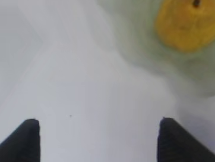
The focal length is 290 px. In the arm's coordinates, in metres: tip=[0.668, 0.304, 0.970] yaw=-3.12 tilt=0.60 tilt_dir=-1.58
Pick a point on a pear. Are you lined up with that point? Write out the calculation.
Pear: pixel (192, 15)
Spot straight below the gripper: (93, 138)
Offset right in the picture: about 0.083 m
Offset up in the picture: about 0.106 m
Picture right, in the arm's axes = (cos(yaw), sin(yaw)) = (cos(-3.12), sin(-3.12)) = (-1.000, -0.022)
Picture up, in the arm's axes = (-sin(yaw), cos(yaw)) = (0.022, -1.000)
Move = offset right * picture right + offset up * picture up = 0.083 * (-1.000, -0.022) + 0.106 * (0.022, -1.000) = (-0.081, -0.108) m
New position = tip + move = (0.668, 0.304) + (-0.081, -0.108) = (0.587, 0.196) m
Length of the move = sqrt((-0.081)^2 + (-0.108)^2) = 0.135 m
Lined up (within 0.02 m)? 0.135 >= 0.02, so no
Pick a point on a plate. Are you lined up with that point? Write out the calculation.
Plate: pixel (141, 56)
Spot straight below the gripper: (93, 138)
Offset right in the picture: about 0.053 m
Offset up in the picture: about 0.089 m
Picture right, in the arm's axes = (cos(yaw), sin(yaw)) = (cos(-3.12), sin(-3.12)) = (-1.000, -0.022)
Picture up, in the arm's axes = (-sin(yaw), cos(yaw)) = (0.022, -1.000)
Move = offset right * picture right + offset up * picture up = 0.053 * (-1.000, -0.022) + 0.089 * (0.022, -1.000) = (-0.051, -0.090) m
New position = tip + move = (0.668, 0.304) + (-0.051, -0.090) = (0.617, 0.214) m
Length of the move = sqrt((-0.051)^2 + (-0.090)^2) = 0.103 m
Lined up (within 0.02 m)? 0.103 >= 0.02, so no
